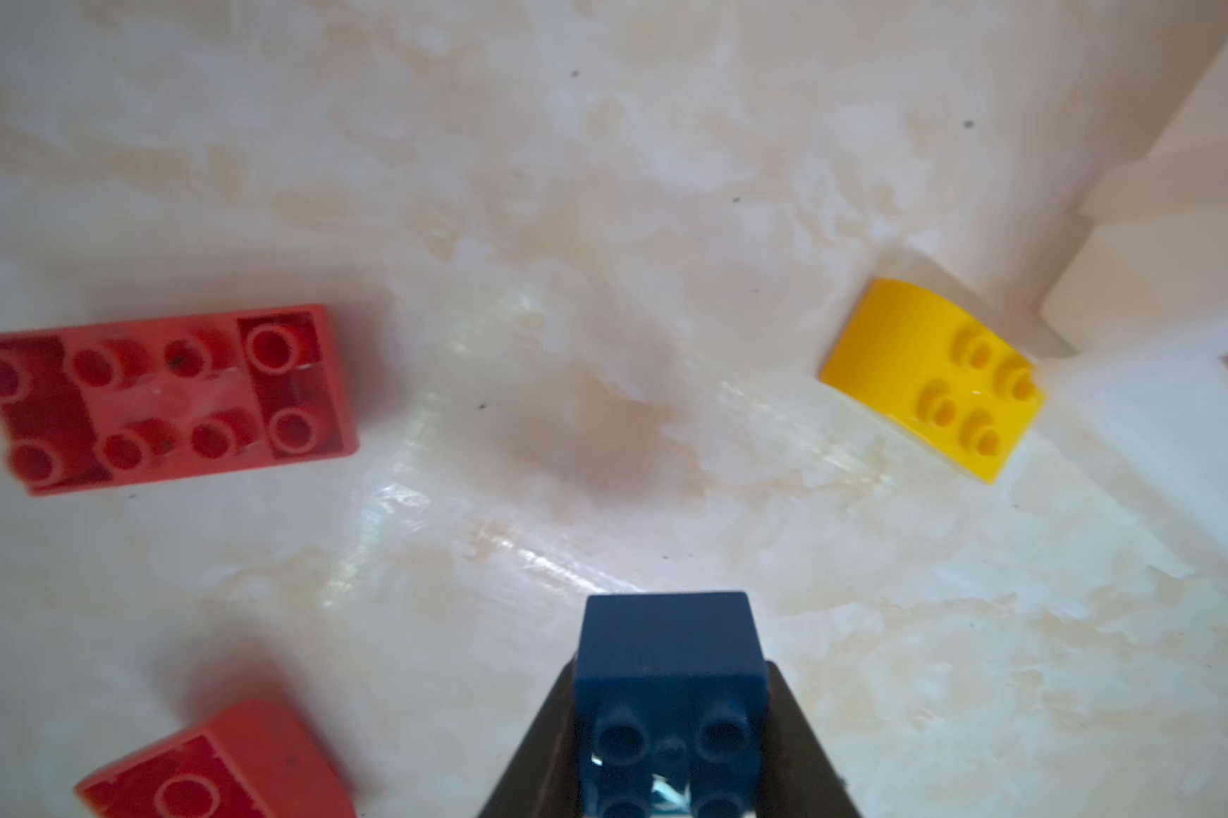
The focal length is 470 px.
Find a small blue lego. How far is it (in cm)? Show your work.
Pixel: (668, 659)
Endpoints: (577, 716), (766, 709)
Size in pixels = √((766 − 577)² + (716 − 709)²) = 189 px
Actual size ≈ 3.1 cm
Distance = focal length × actual size / size in pixels = 470 × 3.1 / 189 = 7.7 cm
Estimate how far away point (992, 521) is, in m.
0.16
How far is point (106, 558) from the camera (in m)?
0.12
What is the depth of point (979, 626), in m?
0.17
